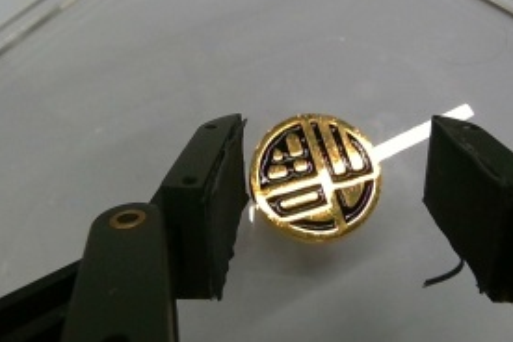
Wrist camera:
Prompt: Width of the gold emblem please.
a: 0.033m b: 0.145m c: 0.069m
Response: a

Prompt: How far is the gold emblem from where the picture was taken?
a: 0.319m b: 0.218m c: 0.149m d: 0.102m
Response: d

